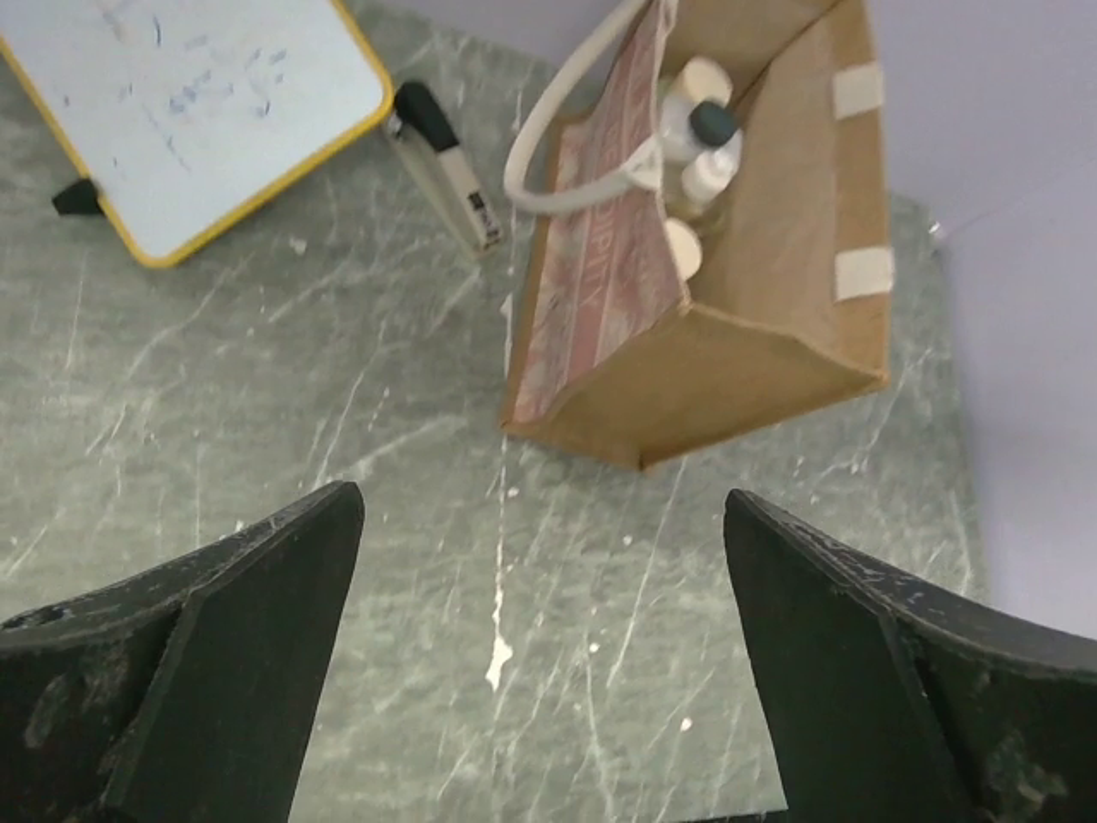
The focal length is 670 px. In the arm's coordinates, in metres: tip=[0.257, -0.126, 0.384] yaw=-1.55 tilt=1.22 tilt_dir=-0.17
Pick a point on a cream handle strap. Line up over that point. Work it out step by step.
Cream handle strap: at (641, 172)
Going straight down, the gripper lands at: (318, 588)
Error right in the picture: about 0.113 m
Error up in the picture: about 0.211 m
Picture right, in the arm's axes = (cos(yaw), sin(yaw)) = (cos(-1.55), sin(-1.55)) = (0.021, -1.000)
Picture up, in the arm's axes = (-sin(yaw), cos(yaw)) = (1.000, 0.021)
Move = error right * picture right + error up * picture up = 0.113 * (0.021, -1.000) + 0.211 * (1.000, 0.021) = (0.213, -0.109) m
New position = tip + move = (0.257, -0.126) + (0.213, -0.109) = (0.470, -0.235) m
Length of the move = sqrt(0.213^2 + (-0.109)^2) = 0.239 m
Lined up before the move (within 0.02 m)? 0.239 >= 0.02, so no
